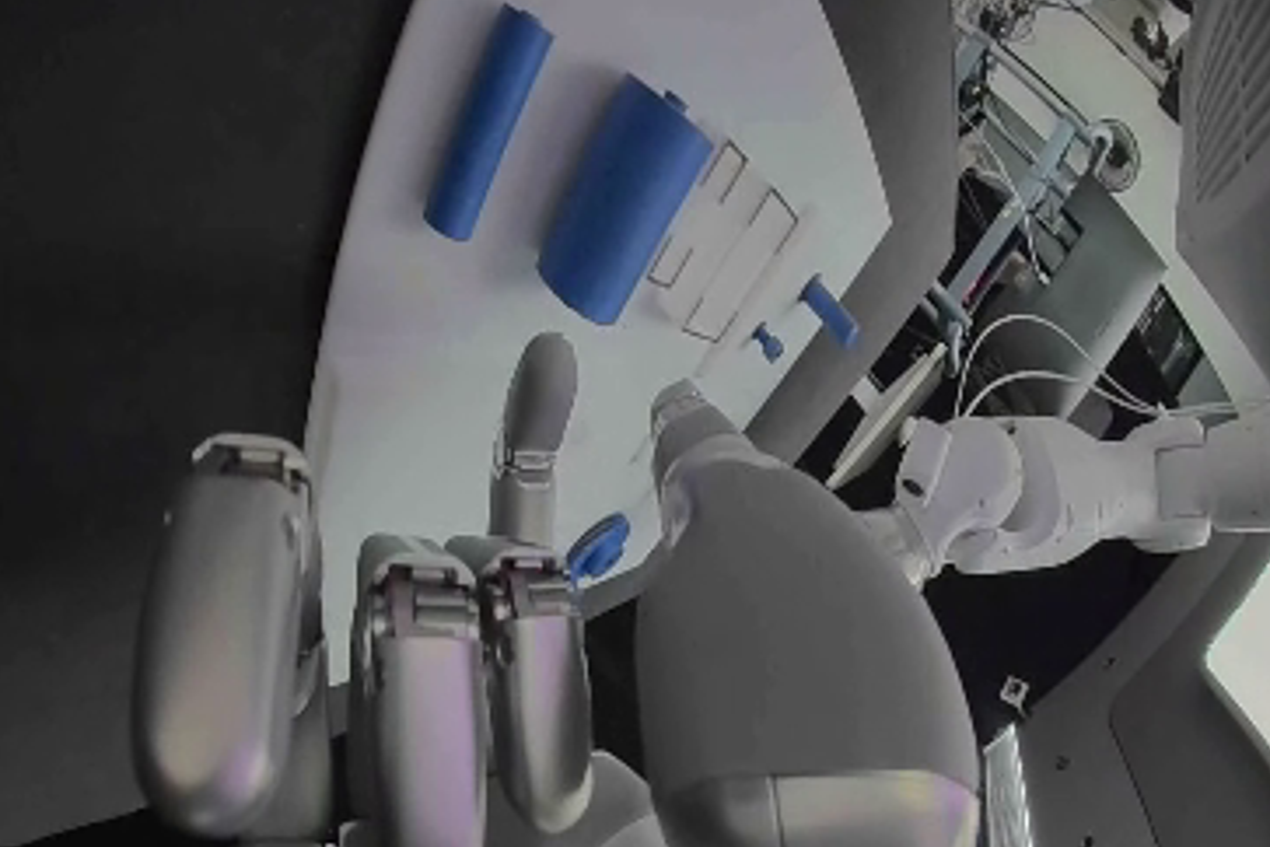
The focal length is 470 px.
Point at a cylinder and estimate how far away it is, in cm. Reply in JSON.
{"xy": [621, 197], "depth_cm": 12.6}
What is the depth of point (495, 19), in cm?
9.4
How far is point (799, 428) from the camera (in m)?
0.580
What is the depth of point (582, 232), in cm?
13.4
